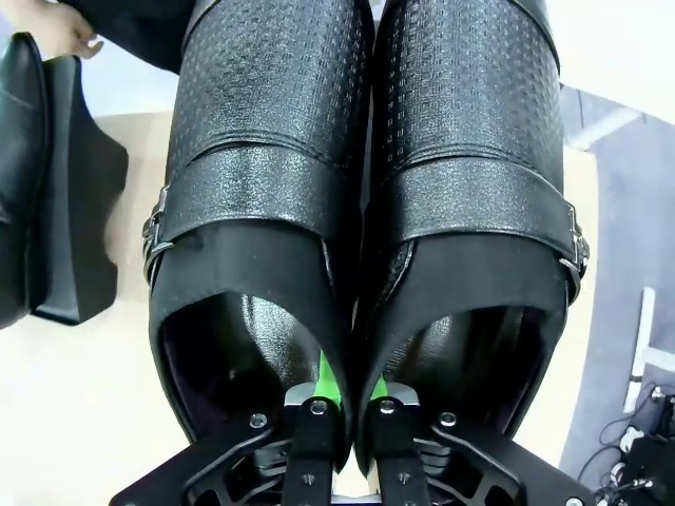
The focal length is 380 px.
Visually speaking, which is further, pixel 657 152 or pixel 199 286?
pixel 657 152

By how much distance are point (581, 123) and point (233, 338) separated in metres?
1.365

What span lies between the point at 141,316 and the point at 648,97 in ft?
2.076

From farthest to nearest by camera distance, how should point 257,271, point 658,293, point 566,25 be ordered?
point 658,293
point 566,25
point 257,271

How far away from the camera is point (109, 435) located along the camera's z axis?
352mm

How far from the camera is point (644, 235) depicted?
1.065m

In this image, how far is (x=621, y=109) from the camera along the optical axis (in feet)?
1.737

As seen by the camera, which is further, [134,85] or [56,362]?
[134,85]

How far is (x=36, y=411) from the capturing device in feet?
1.190

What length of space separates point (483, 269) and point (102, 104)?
158.3cm

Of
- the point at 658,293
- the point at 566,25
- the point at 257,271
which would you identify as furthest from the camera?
the point at 658,293

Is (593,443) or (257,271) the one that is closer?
(257,271)

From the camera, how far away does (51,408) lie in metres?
0.360

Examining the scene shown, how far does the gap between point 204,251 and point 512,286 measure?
8.8cm

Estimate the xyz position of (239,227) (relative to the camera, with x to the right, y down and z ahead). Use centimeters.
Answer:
(-2.8, -1.0, 10.7)

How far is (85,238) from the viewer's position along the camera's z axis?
30.2cm

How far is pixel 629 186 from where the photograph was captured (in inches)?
42.17

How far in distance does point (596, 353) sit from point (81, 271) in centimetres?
141.4

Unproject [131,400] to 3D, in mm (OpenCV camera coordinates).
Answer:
(-223, 150, 351)

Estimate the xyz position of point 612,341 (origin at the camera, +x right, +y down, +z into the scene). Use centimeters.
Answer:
(96.2, 28.3, 107.8)

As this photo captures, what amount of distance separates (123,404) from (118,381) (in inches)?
1.05

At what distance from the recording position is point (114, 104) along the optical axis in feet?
3.943

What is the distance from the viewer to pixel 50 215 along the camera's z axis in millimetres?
272
